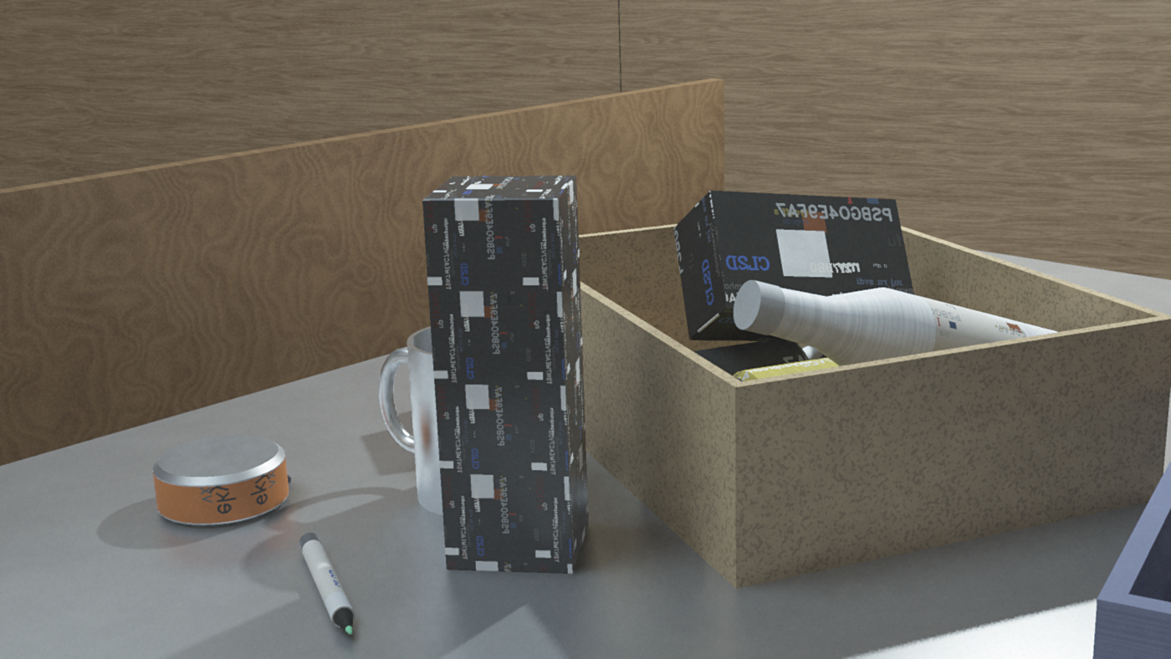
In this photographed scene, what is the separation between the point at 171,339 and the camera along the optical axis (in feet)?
4.283

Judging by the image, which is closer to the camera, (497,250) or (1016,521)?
(497,250)

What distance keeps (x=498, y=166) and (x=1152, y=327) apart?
0.827m

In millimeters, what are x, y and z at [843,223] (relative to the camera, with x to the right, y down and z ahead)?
(186, -76, 1030)

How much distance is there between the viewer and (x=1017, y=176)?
332.9 centimetres

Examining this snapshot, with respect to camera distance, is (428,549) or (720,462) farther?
(428,549)

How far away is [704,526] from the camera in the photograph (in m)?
0.839

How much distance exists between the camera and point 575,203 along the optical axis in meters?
0.836

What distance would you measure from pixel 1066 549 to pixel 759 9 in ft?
9.116

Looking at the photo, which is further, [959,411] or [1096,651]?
[959,411]

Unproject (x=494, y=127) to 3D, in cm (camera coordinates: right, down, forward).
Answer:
(-9.7, -21.7, 153.6)

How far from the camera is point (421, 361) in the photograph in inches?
35.42

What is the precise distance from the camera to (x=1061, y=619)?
0.762 meters

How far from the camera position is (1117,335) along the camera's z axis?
862 millimetres

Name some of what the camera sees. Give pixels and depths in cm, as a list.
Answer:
- can (221, 481): 90.4 cm
- box (783, 252): 100.4 cm

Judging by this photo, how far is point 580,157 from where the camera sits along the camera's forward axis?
5.365ft

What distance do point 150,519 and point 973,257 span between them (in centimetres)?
60.7

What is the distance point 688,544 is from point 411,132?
719 millimetres
